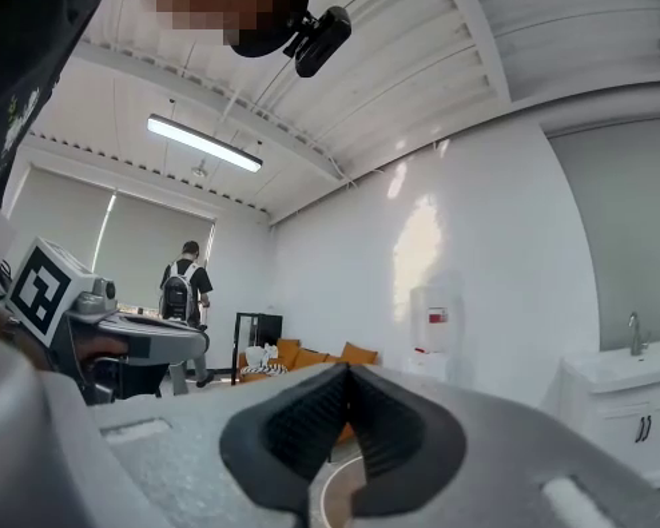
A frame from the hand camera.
1. What's the spatial distance between pixel (x=536, y=259) and pixel (x=417, y=183)?
1: 1.25 meters
2: 3.80 meters
3: 2.18 meters
1: 1.25 meters
2. Okay, pixel (x=397, y=179) versus pixel (x=350, y=201): which one's closer to the camera?
1: pixel (x=397, y=179)
2: pixel (x=350, y=201)
1: pixel (x=397, y=179)
3. What's the range from the camera to pixel (x=417, y=183)?
1: 1.82 meters
2: 6.94 meters
3: 3.55 meters
4: 13.57 meters
1: 1.82 meters
4. Looking at this photo, would you say pixel (x=536, y=259) is nearer to the camera than pixel (x=263, y=174)?
1: Yes
2: No
1: Yes
5. How far does the camera sit from pixel (x=178, y=166)?
1: 6.50 meters
2: 1.47 meters
3: 2.42 meters
4: 3.96 meters
3: 2.42 meters
6. Quick one: depth of pixel (x=194, y=167)?
1: 0.51 meters
2: 1.99 meters
3: 1.00 meters
2: 1.99 meters
7. distance from pixel (x=350, y=201) to pixel (x=194, y=167)?
1: 1.89 meters
2: 0.92 meters
1: 1.89 meters
